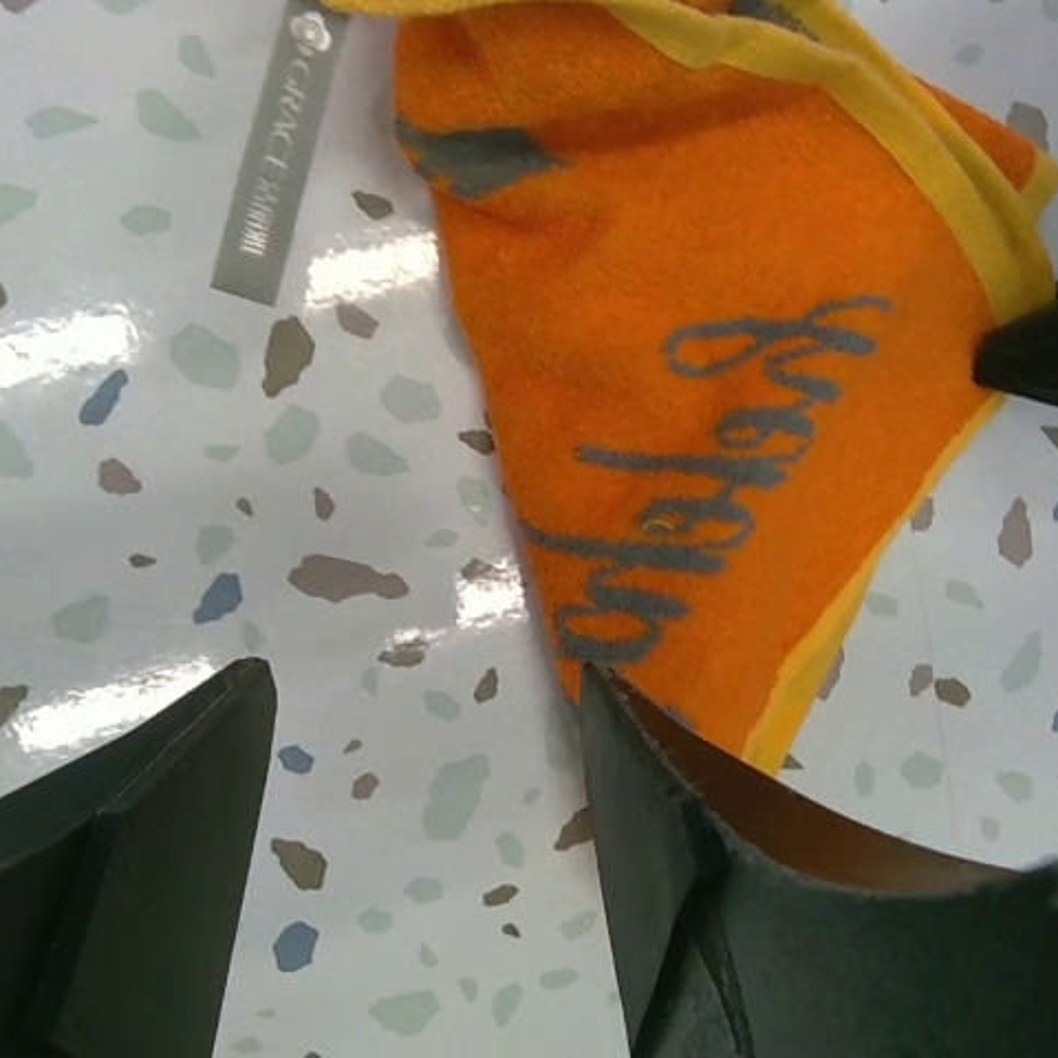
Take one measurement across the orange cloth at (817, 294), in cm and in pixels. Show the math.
Physical size ≈ 15.2 cm
Edges: (490, 407), (1034, 221)
Apparent size = √((1034 − 490)² + (407 − 221)²) = 575 px
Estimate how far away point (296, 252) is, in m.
0.21
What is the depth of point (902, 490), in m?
0.23
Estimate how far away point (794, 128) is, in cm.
20.1
